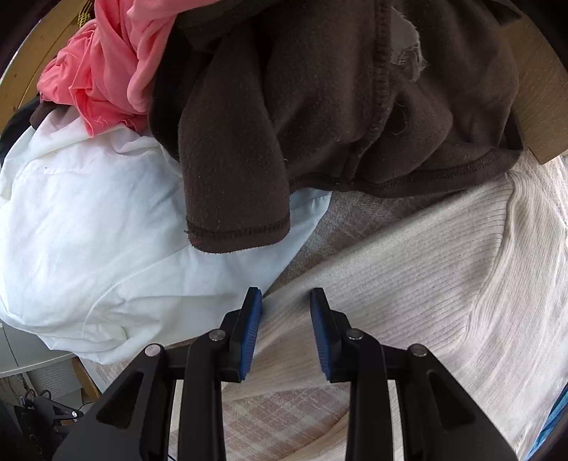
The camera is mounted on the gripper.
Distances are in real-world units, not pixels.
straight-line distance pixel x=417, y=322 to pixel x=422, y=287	2 cm
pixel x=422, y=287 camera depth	11 cm
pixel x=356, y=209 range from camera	13 cm
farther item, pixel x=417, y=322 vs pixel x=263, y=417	pixel x=263, y=417
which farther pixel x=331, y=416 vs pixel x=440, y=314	pixel x=331, y=416
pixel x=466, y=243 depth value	10 cm
